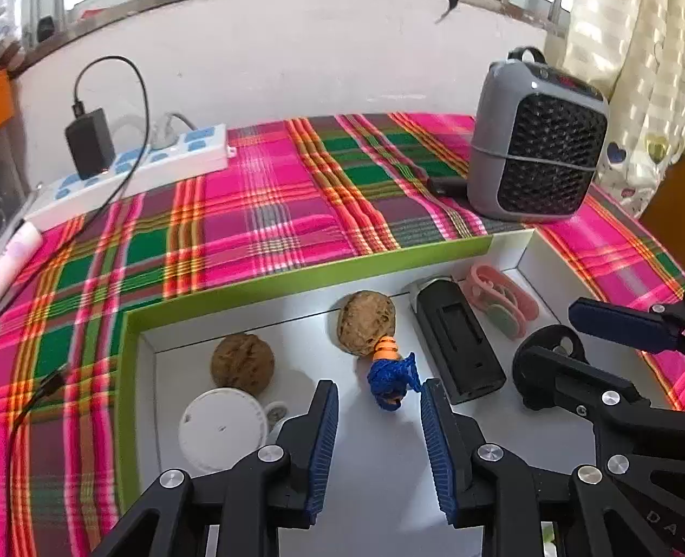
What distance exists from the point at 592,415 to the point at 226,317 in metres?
0.16

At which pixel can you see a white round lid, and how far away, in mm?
(222, 429), 102 mm

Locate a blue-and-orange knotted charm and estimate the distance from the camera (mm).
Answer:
(392, 378), 132 mm

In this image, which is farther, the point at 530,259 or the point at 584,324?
the point at 530,259

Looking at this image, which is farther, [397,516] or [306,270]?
[306,270]

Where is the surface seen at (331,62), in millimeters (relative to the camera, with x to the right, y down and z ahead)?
(-24, -310, 406)

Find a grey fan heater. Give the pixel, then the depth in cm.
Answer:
(538, 148), 19.2 cm

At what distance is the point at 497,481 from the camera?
6.0 centimetres

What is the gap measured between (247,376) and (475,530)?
0.382 ft

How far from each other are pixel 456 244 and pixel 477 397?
81mm

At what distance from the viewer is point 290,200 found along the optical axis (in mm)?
260

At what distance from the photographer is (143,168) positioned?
0.27 metres

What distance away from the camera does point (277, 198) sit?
0.26 m

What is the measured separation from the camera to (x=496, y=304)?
0.17 meters

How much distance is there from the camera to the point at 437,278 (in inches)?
6.63

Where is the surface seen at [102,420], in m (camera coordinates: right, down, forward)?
(-0.128, 0.069, 0.129)

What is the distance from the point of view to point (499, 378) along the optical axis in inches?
5.24

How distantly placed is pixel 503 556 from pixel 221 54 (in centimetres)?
51.0

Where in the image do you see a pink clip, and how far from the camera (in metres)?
(497,302), 0.167 metres

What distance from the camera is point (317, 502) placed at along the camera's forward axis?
0.230ft

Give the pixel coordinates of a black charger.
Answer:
[90, 144]

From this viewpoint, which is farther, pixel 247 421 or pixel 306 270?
pixel 306 270
